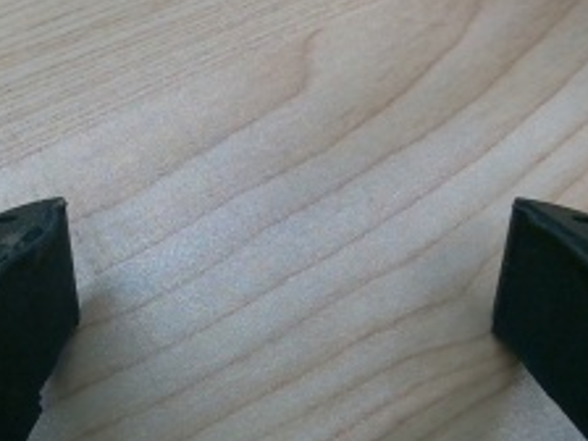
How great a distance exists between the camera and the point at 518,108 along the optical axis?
0.420 feet

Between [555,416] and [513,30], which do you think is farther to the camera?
[513,30]

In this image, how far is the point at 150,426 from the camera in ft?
0.30

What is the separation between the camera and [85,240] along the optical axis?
0.10 m

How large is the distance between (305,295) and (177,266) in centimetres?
2.4

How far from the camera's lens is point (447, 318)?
104mm

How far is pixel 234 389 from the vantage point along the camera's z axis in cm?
9.5

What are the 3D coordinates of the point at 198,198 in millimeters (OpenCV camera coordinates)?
(-19, -4, 111)

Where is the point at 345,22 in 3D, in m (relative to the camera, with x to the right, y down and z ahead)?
(0.012, -0.046, 0.136)

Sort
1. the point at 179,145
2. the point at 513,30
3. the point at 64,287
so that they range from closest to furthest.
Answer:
the point at 64,287, the point at 179,145, the point at 513,30

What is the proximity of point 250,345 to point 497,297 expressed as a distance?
4.4cm

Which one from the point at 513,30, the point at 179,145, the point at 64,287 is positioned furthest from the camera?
the point at 513,30

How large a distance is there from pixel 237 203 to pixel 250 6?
5.3cm

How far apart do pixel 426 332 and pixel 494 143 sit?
4.5 centimetres

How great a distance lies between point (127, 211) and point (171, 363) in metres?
0.03

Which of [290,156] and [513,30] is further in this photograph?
[513,30]

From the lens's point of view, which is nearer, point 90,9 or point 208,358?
point 208,358

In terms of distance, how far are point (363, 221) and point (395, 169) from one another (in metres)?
0.01

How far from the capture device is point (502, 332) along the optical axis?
3.98 inches

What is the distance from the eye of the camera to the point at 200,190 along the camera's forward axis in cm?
11.2

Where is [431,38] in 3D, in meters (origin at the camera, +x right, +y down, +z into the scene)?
(0.031, -0.042, 0.136)

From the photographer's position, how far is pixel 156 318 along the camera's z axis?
0.325 ft

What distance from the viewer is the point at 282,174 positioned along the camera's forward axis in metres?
0.12
